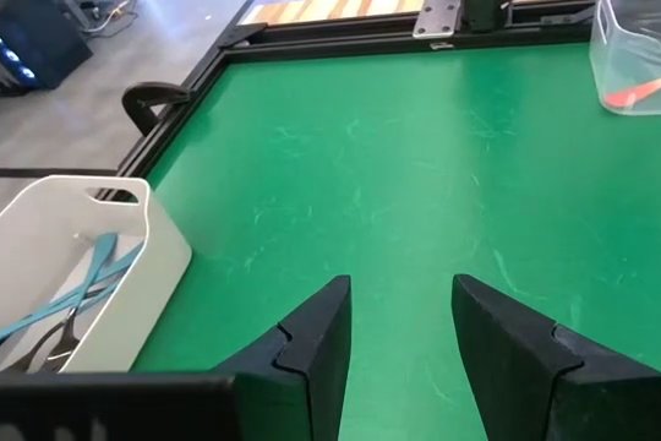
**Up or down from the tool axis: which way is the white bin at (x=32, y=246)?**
down

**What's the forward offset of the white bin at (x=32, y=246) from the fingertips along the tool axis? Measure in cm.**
22.4

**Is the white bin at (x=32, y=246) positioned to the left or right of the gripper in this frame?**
left

